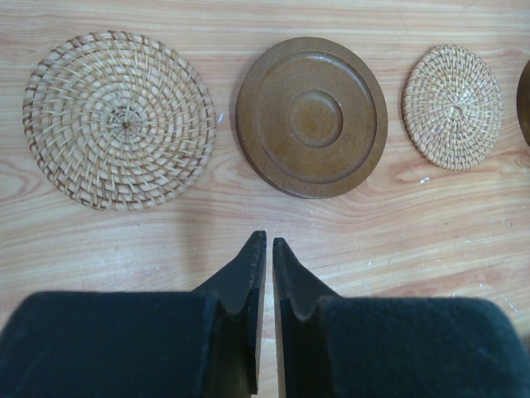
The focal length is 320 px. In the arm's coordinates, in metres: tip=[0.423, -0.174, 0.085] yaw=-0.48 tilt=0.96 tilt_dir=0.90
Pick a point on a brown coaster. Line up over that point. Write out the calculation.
Brown coaster: pixel (311, 122)
Where the gripper would land: (242, 235)
Offset right in the picture ≈ 0.045 m
Offset up in the picture ≈ 0.079 m
Picture right, in the arm's axes = (cos(yaw), sin(yaw)) = (cos(-0.48), sin(-0.48)) = (0.887, -0.462)
Picture up, in the arm's axes = (-sin(yaw), cos(yaw)) = (0.462, 0.887)
Move = offset right × picture right + offset up × picture up = 0.045 × (0.887, -0.462) + 0.079 × (0.462, 0.887) = (0.076, 0.049) m
New position = tip + move = (0.423, -0.174) + (0.076, 0.049) = (0.499, -0.125) m
Length of the move = √(0.076² + 0.049²) = 0.090 m
Lined up to begin with (within 0.02 m)? 0.090 ≥ 0.02, so no
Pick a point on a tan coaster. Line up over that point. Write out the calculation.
Tan coaster: pixel (118, 109)
Where the gripper would land: (242, 235)
Offset right in the picture ≈ -0.078 m
Offset up in the picture ≈ 0.074 m
Picture right, in the arm's axes = (cos(yaw), sin(yaw)) = (cos(-0.48), sin(-0.48)) = (0.887, -0.462)
Picture up, in the arm's axes = (-sin(yaw), cos(yaw)) = (0.462, 0.887)
Move = offset right × picture right + offset up × picture up = -0.078 × (0.887, -0.462) + 0.074 × (0.462, 0.887) = (-0.035, 0.102) m
New position = tip + move = (0.423, -0.174) + (-0.035, 0.102) = (0.388, -0.072) m
Length of the move = √((-0.035)² + 0.102²) = 0.108 m
Lined up to begin with (within 0.02 m)? 0.108 ≥ 0.02, so no
